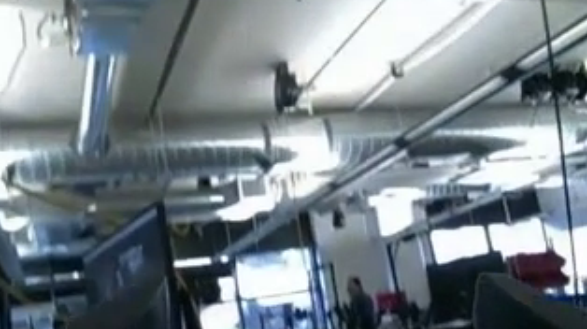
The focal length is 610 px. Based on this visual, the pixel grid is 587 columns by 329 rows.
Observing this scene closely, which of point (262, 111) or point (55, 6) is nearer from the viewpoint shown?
point (55, 6)

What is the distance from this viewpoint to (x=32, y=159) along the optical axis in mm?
4138

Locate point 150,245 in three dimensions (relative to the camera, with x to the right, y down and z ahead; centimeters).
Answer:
(-28.6, 16.3, 119.0)

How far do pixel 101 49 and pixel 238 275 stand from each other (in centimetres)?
251.1

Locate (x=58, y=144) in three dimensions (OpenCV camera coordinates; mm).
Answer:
(-1620, -133, 4109)

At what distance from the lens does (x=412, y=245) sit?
17.050ft

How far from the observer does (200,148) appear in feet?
14.330

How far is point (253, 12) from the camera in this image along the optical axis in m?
3.319

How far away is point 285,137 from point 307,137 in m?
0.169

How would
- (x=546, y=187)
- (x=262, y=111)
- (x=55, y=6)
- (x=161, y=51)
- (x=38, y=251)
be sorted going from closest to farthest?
(x=55, y=6)
(x=161, y=51)
(x=262, y=111)
(x=38, y=251)
(x=546, y=187)

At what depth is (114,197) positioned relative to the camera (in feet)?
16.444

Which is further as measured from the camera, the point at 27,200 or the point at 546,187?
the point at 546,187

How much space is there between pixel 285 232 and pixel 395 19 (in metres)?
2.206

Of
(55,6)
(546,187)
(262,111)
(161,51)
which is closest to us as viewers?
(55,6)

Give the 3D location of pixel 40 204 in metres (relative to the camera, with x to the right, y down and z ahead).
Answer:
(-2.098, 0.334, 4.902)

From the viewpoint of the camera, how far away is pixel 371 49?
3.928 meters

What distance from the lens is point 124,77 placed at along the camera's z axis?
3730 mm

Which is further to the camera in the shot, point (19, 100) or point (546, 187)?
point (546, 187)

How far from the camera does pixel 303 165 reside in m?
4.642

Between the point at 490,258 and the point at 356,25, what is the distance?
2.164 metres

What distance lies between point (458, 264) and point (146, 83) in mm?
2689

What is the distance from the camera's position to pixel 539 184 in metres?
5.398

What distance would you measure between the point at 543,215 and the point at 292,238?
2169 millimetres
